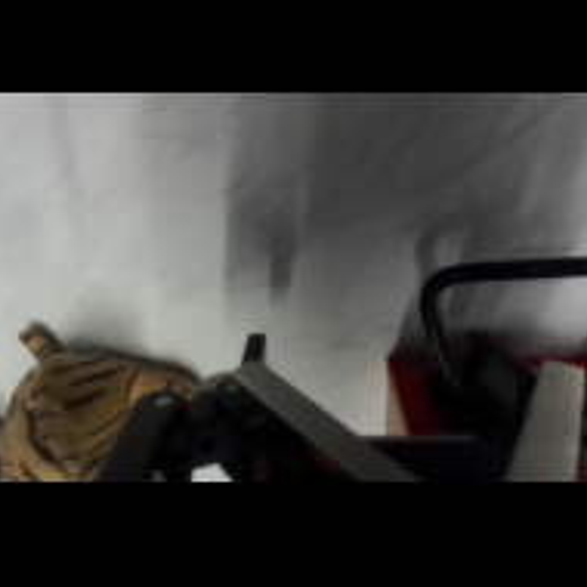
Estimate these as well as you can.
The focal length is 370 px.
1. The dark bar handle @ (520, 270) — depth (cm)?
14.7 cm
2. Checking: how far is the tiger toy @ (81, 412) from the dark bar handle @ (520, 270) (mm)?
211 mm
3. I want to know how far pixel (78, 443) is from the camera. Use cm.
15.9 cm
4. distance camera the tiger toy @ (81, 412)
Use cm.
18.7 cm
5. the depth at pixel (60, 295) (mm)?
202 mm
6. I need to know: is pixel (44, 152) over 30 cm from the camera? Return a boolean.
false
